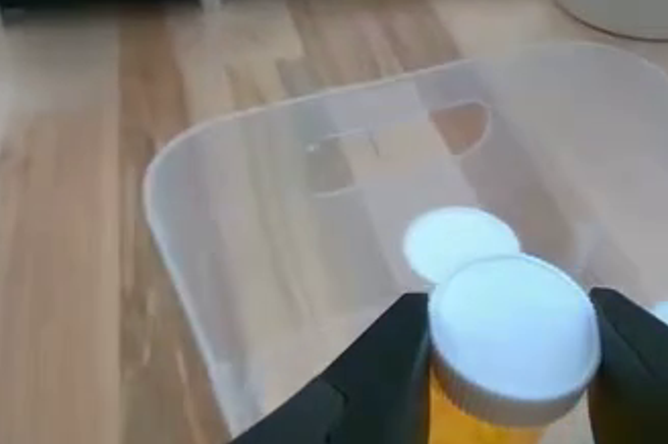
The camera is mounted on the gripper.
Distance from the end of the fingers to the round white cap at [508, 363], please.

1.9 centimetres.

